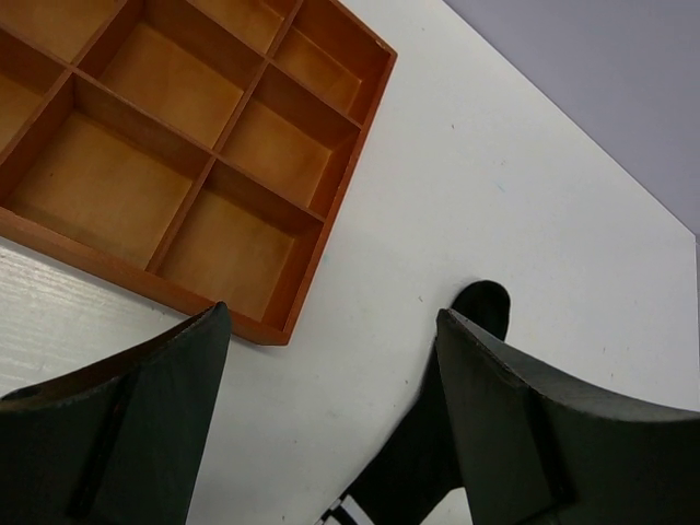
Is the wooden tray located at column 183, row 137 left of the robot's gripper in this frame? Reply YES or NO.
YES
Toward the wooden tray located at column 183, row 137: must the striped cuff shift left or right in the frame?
left
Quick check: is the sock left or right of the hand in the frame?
right
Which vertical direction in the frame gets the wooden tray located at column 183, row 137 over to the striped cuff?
down
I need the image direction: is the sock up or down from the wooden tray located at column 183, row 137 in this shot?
down
